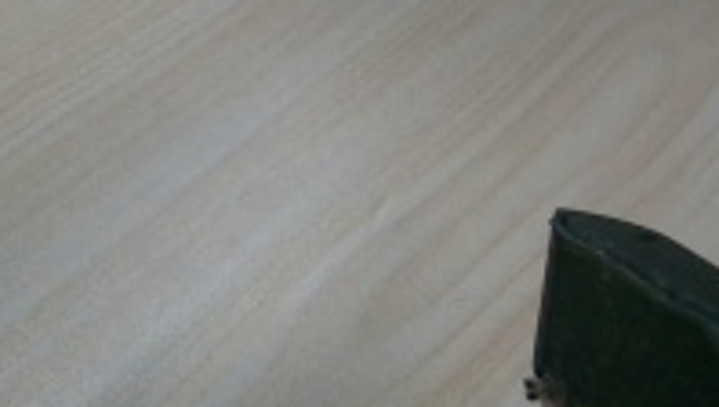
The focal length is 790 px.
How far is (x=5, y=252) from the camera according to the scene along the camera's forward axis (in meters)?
0.135

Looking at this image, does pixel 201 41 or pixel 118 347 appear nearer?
pixel 118 347

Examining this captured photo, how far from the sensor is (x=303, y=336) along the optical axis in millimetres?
140

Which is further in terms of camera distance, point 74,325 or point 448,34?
point 448,34

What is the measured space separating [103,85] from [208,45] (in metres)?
0.025

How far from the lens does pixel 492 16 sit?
19.3 centimetres

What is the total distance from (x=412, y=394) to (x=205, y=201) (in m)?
0.051

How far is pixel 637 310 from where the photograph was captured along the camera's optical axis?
83 millimetres

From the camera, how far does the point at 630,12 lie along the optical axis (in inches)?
7.98

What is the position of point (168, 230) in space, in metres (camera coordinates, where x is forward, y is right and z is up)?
(0.145, -0.036, -0.005)

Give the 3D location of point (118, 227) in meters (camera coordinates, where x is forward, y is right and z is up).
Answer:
(0.142, -0.045, -0.004)

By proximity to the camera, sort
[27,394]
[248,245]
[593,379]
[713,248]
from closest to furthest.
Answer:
[593,379] → [27,394] → [248,245] → [713,248]

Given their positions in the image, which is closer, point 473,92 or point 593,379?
point 593,379

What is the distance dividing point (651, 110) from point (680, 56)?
0.067ft

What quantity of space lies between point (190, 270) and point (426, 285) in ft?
0.143

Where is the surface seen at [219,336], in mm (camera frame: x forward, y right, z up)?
(136, -25, -23)

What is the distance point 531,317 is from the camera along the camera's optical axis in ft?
0.498

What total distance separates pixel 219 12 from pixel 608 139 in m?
0.088

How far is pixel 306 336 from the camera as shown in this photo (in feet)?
0.458

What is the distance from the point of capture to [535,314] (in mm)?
152

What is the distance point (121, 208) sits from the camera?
14.4cm

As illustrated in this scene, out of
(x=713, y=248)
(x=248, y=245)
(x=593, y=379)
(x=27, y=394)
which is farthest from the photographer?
(x=713, y=248)
